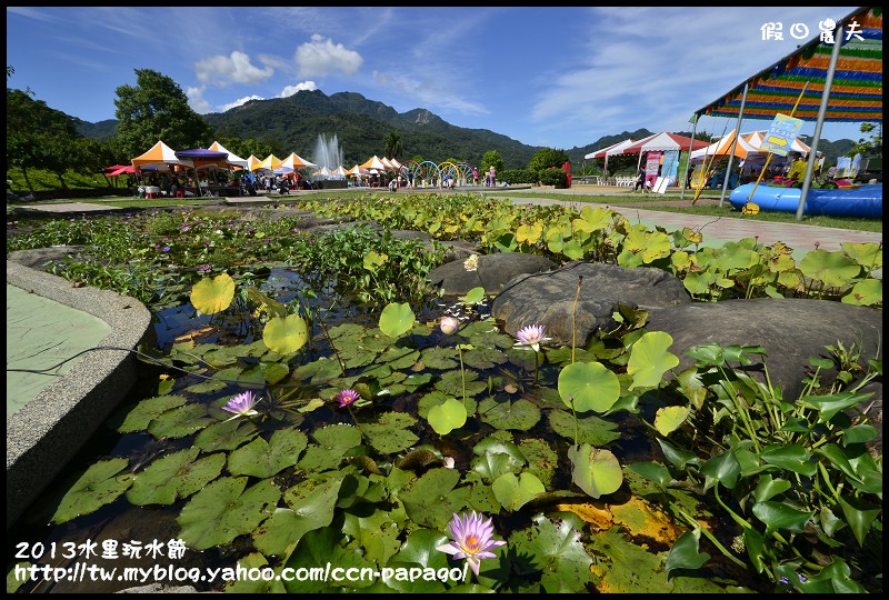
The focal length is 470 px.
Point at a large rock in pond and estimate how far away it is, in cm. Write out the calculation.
Position in the image: (781, 338)
Edge pixels: (650, 316), (881, 358)
Apparent size = sqrt((881 - 650)**2 + (358 - 316)**2) = 235 px
Physical size ~ 129.5 cm
Depth = focal length * physical size / apparent size = 470 * 129.5 / 235 = 259.0 cm
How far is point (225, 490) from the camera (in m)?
2.152
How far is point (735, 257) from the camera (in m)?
3.264
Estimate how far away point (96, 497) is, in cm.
212.0
